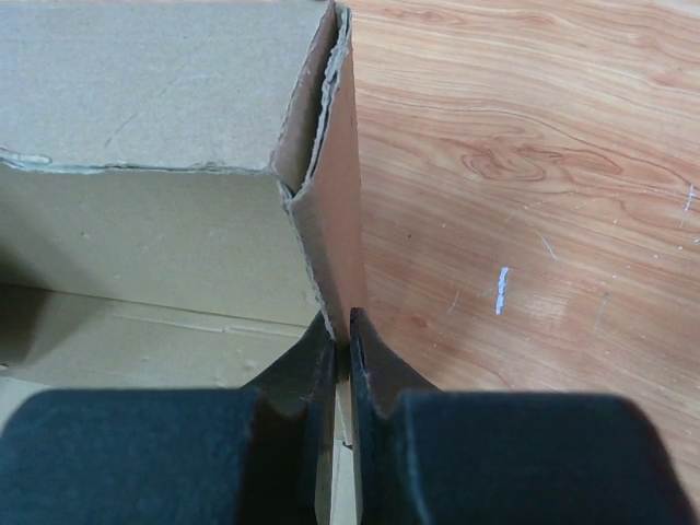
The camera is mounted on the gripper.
Input: From this vantage point, how far off is the surface at [586, 56], in millimeters? Digits only.
Output: 239
Input: Checking: how far is the surface at [403, 302] from my camera right now, in millimeters? Digits only.
Output: 245
Input: Please report the distance between the lens and the surface at [448, 409]. I need it in millimeters. Digits only.
Output: 33
Input: Quick one: depth of the surface at [224, 65], in millimeters? Digits only.
Output: 89
Input: How do the surface at [144, 202] and the surface at [584, 290] compare, which is closer to the camera?
Output: surface at [144, 202]
Input: Tell me how far into the scene the surface at [536, 162] sits, measured from the camera. I need it in millimeters. Digits only.
Output: 237
